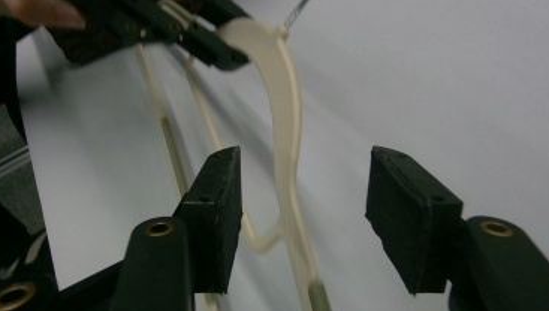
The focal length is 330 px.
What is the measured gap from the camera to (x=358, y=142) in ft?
0.731

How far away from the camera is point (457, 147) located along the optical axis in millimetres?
208

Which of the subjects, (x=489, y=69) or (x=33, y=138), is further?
(x=33, y=138)

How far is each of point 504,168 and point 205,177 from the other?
0.192 meters

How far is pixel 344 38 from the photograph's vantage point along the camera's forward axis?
0.963ft

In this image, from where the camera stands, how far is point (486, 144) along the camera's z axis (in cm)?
20.5

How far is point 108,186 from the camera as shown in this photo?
23.6cm

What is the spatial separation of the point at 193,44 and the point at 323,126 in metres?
0.105

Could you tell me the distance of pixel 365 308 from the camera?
0.162 m

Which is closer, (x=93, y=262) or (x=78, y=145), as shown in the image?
(x=93, y=262)

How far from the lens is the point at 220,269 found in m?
0.074

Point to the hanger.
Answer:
(278, 85)

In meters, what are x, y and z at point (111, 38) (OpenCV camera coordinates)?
(-0.166, -0.120, 0.330)

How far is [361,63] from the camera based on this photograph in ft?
0.887

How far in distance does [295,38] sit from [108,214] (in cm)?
21.8

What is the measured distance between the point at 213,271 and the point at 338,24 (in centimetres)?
28.8

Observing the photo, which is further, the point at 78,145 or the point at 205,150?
the point at 78,145

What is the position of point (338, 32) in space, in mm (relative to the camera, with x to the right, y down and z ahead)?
(60, -115, 300)
